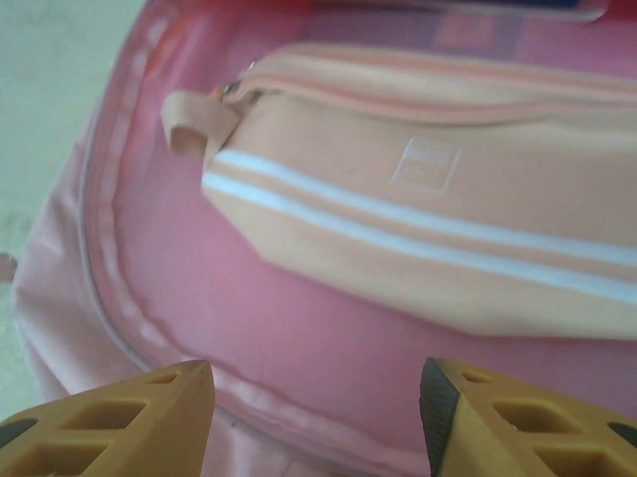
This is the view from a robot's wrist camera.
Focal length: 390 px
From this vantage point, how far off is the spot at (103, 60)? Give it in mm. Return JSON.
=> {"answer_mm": 358}
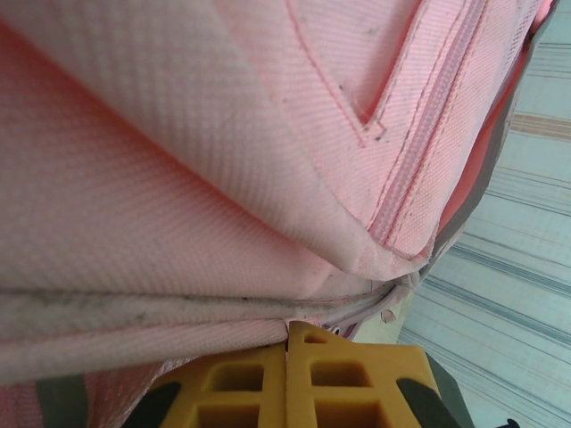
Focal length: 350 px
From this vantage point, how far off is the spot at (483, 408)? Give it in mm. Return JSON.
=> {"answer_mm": 597}
